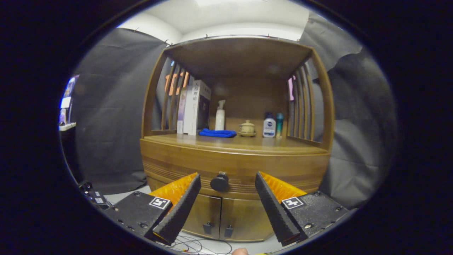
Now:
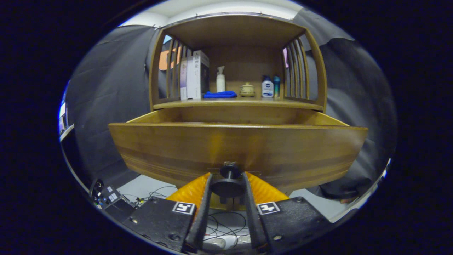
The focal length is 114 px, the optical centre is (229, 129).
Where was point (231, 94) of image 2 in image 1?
[229, 133]
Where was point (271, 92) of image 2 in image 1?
[272, 132]
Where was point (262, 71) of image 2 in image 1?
[264, 107]
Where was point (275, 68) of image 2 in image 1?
[279, 104]
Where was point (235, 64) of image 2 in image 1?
[237, 98]
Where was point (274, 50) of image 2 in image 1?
[278, 83]
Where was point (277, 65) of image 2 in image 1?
[281, 100]
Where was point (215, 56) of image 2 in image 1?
[217, 87]
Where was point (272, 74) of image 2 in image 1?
[275, 110]
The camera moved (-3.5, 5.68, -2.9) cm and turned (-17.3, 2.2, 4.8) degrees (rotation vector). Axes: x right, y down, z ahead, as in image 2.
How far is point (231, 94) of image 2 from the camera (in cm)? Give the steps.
Match in image 1: (229, 133)
Lens distortion: too large to triangulate
Estimated depth ≈ 47.6 cm
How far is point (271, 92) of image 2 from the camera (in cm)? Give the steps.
Match in image 1: (272, 132)
Lens distortion: too large to triangulate
Estimated depth ≈ 55.5 cm
